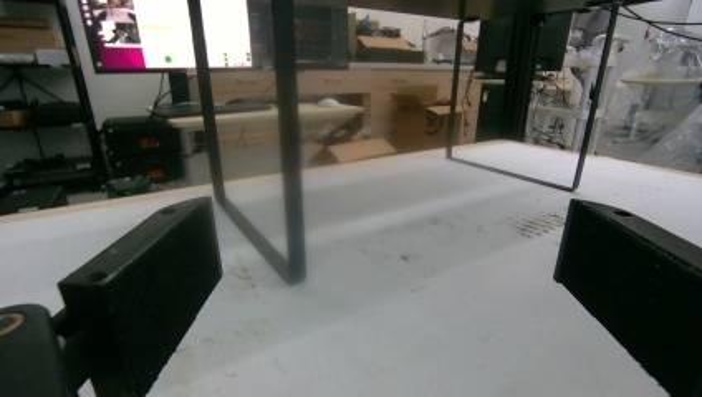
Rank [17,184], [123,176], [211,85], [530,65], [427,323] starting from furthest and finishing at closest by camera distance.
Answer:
[17,184] > [123,176] > [530,65] > [211,85] > [427,323]

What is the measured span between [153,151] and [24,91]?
5.256 ft

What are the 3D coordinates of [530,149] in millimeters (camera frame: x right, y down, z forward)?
(325, -90, 650)

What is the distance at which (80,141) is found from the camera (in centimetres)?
261.1

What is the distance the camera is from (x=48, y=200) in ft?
4.312

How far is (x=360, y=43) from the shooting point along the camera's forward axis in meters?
1.561

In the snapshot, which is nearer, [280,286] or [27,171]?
[280,286]

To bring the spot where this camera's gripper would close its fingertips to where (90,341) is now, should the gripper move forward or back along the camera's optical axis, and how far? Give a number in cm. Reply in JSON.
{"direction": "back", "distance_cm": 5.6}

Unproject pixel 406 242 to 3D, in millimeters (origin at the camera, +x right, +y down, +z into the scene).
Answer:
(46, 36, 300)

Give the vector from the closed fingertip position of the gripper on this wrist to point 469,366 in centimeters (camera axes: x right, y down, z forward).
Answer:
(4.8, 7.5, 6.2)

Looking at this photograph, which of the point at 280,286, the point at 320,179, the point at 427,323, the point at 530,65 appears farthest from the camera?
the point at 530,65

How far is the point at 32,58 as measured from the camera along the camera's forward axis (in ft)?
6.926

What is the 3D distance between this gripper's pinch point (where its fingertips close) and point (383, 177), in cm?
36.4

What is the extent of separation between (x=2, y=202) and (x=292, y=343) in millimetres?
1657

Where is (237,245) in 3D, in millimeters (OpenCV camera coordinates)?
(-93, 38, 292)

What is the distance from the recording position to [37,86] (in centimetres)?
245.6

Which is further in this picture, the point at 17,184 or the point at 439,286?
the point at 17,184

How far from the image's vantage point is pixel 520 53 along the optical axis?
106.8 centimetres

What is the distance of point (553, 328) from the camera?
0.202m

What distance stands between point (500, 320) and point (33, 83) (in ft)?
10.813

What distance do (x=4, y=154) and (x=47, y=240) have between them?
119.55 inches

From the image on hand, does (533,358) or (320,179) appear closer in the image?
(533,358)

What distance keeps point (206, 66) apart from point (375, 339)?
0.974 feet

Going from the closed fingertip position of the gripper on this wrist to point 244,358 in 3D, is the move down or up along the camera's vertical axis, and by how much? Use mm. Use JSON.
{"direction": "down", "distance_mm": 72}

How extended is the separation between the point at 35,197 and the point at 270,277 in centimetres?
158.7

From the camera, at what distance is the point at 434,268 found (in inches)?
10.29

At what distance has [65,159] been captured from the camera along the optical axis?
2.540 meters
